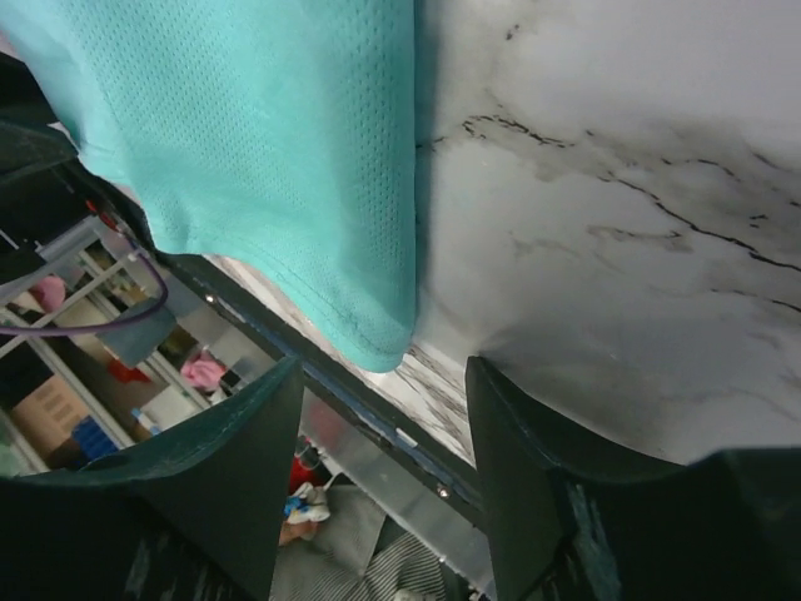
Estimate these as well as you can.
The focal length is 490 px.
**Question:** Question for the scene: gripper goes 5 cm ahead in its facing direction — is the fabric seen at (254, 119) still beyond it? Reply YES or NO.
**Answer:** NO.

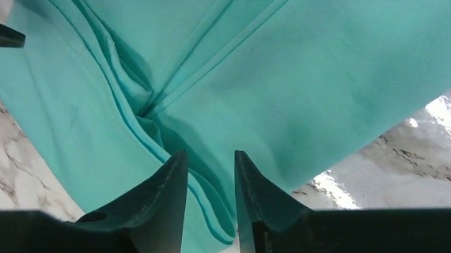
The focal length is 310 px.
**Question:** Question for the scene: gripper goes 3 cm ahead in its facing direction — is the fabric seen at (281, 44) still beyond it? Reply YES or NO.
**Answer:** YES.

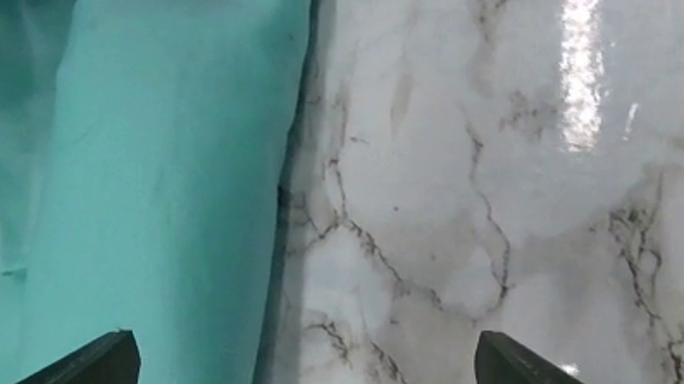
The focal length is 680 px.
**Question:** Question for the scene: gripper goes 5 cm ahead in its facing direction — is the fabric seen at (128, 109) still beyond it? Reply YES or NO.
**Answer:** YES.

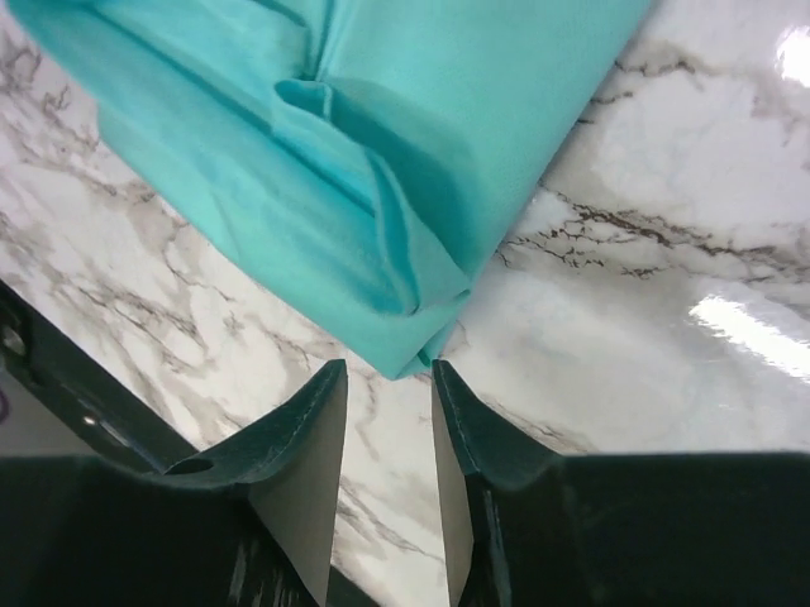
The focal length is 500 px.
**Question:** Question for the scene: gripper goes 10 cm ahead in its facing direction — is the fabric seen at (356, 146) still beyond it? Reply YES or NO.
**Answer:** NO.

